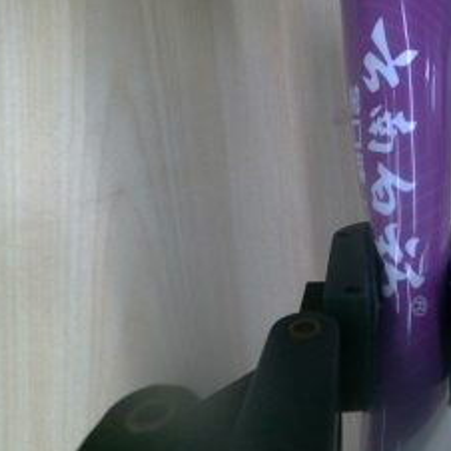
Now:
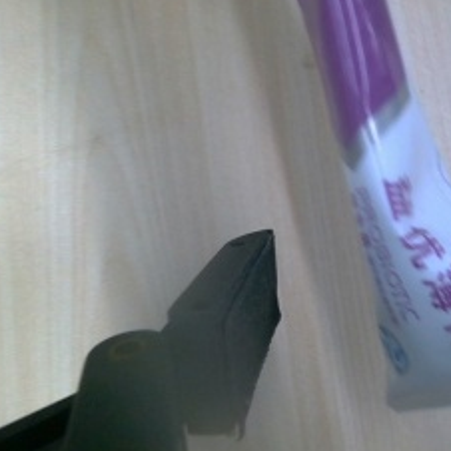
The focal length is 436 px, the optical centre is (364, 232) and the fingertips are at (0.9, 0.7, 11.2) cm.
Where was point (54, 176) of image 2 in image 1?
[77, 229]
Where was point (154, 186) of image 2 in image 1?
[178, 243]
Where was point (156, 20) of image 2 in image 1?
[184, 71]
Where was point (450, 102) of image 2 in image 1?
out of view
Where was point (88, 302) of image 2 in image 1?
[107, 362]
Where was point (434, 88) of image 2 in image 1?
out of view
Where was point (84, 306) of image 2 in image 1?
[103, 366]
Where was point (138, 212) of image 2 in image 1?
[161, 269]
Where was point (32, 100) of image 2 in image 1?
[57, 150]
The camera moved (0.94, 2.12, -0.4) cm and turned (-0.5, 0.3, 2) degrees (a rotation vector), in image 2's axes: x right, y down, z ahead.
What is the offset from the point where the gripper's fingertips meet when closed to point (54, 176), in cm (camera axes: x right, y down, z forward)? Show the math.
Match in image 1: (77, 229)
Lens distortion: small
Without the rotation = (77, 229) rotated by (0.5, -0.3, -2) degrees = (74, 235)
Shift in y = 235 - 176 = 59 px
Pixels from centre = 235 - 232 = 3 px
Depth = (focal length × move down - pixels from centre × move ahead) / shift = (436 × 2.12 - 3 × (-0.4)) / 59 = (924.32 - (-1.2)) / 59 = 925.52 / 59 = 15.7 cm
Right of the camera ≈ -11.3 cm
Down from the camera ≈ -2.1 cm
Offset = (right, down, depth) - fingertips = (-11.3, -2.1, 15.7) - (0.9, 0.7, 11.2) = (-12.2, -2.8, 4.5) cm
Would closing now pinch that exact spot? no
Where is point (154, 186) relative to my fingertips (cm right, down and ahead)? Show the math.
Match in image 1: (178, 243)
Lens distortion: small
Without the rotation = (178, 243) rotated by (0.5, -0.3, -2) degrees = (176, 246)
Shift in y = 246 - 186 = 60 px
Pixels from centre = 246 - 232 = 14 px
Depth = (focal length × move down - pixels from centre × move ahead) / shift = (436 × 2.12 - 14 × (-0.4)) / 60 = (924.32 - (-5.6)) / 60 = 929.92 / 60 = 15.5 cm
Right of the camera = (x - centre x) × depth / focal length = (154 - 364) × 15.5 / 436 = -7.5 cm
Down from the camera = (y - centre y) × depth / focal length = (186 - 232) × 15.5 / 436 = -1.6 cm
Offset = (right, down, depth) - fingertips = (-7.5, -1.6, 15.5) - (0.9, 0.7, 11.2) = (-8.4, -2.3, 4.3) cm
Would closing now pinch that exact spot? no
